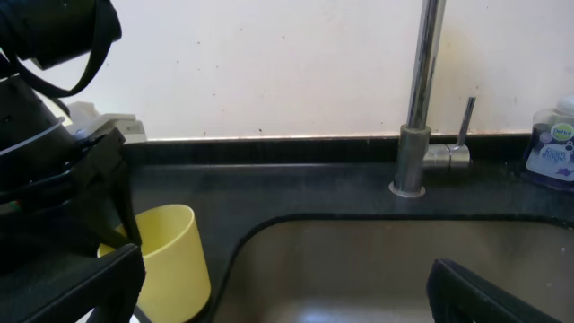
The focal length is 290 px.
**Question:** Would lining up on the yellow cup at pixel (170,256) mean heading right? Answer yes or no.
**Answer:** no

**Question:** How far back from the lens is the yellow cup at pixel (170,256)? Use a full sentence.
**Answer:** The yellow cup at pixel (170,256) is at a depth of 0.21 metres.

